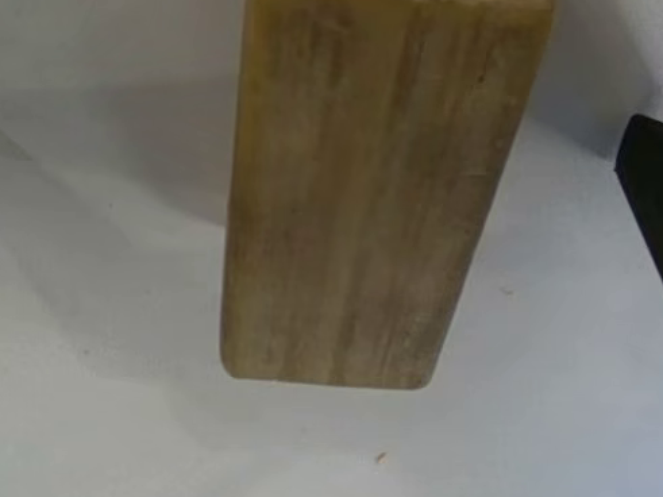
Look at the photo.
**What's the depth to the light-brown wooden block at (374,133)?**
Around 3.5 inches

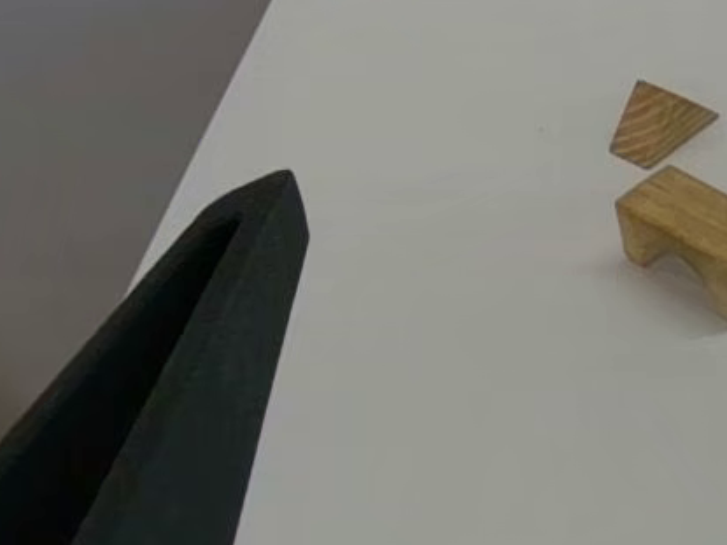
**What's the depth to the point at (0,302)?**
Around 41.3 inches

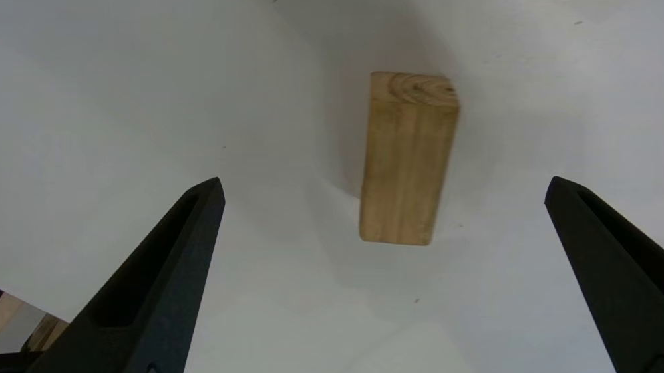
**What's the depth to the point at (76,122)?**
Around 7.2 inches

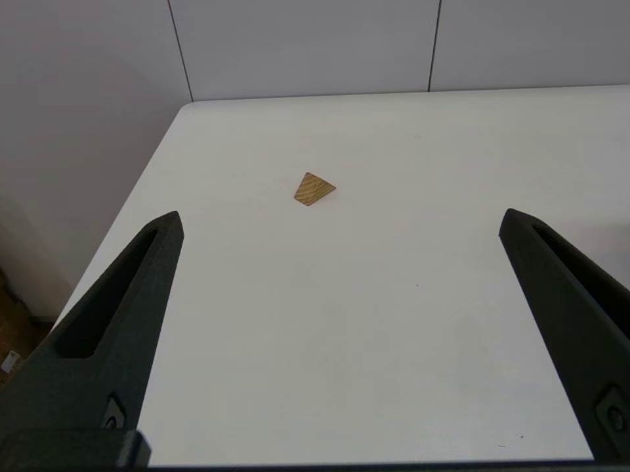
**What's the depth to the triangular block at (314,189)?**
Around 19.8 inches

